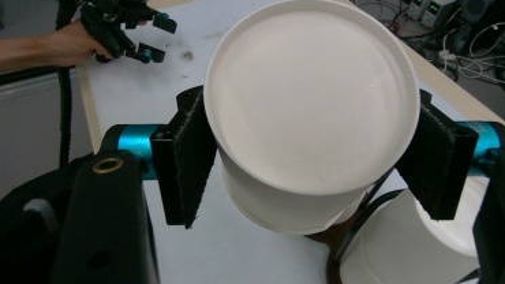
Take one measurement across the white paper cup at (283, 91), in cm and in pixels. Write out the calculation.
Real size ≈ 6.2 cm
Opposite edges: (226, 36), (376, 180)
Size in the image = √((376 - 226)² + (180 - 36)²) = 208 px
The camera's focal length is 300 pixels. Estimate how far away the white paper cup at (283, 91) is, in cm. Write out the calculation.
Depth = focal length · real size / size in the image = 300 · 6.2 / 208 = 8.9 cm
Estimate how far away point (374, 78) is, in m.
0.096
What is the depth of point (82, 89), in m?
0.497
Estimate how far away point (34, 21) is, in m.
1.834
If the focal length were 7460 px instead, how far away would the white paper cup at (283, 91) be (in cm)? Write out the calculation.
Depth = focal length · real size / size in the image = 7460 · 6.2 / 208 = 222.4 cm
